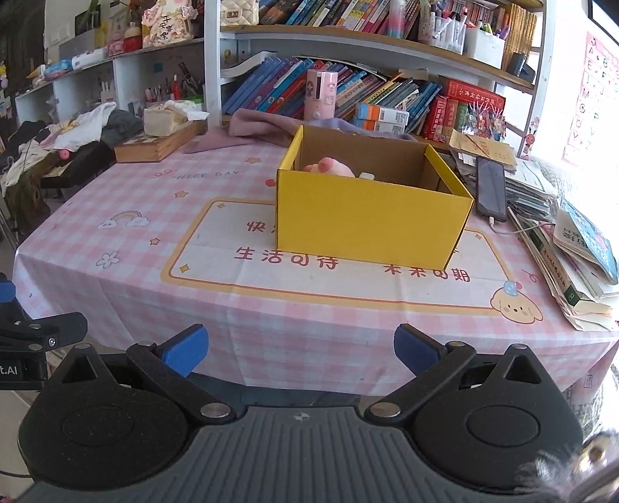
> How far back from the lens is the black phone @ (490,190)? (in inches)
20.3 inches
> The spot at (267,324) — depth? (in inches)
12.6 inches
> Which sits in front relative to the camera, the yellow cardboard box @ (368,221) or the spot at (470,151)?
The yellow cardboard box @ (368,221)
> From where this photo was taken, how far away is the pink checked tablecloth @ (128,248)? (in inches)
14.9 inches
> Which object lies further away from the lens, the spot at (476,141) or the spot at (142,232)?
The spot at (476,141)
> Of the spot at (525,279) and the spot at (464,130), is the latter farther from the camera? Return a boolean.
True
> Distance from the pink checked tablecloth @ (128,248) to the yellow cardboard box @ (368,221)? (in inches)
13.5 inches
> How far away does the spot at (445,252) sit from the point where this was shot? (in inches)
14.2 inches
